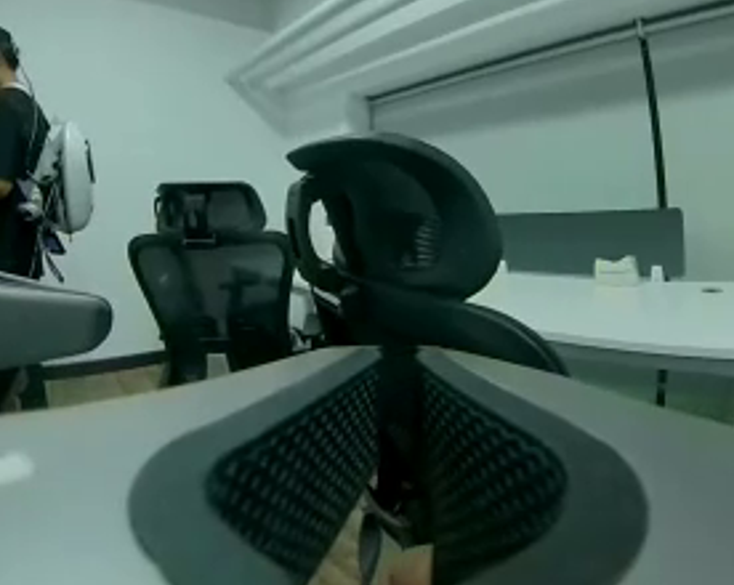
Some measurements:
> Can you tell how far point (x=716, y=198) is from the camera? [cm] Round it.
115 cm
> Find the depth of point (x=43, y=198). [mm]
1306 mm
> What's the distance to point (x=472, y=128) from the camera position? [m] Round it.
1.92 m
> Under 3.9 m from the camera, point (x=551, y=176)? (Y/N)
Y
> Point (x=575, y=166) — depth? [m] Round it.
1.55 m
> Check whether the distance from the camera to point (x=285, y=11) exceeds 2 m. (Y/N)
Y
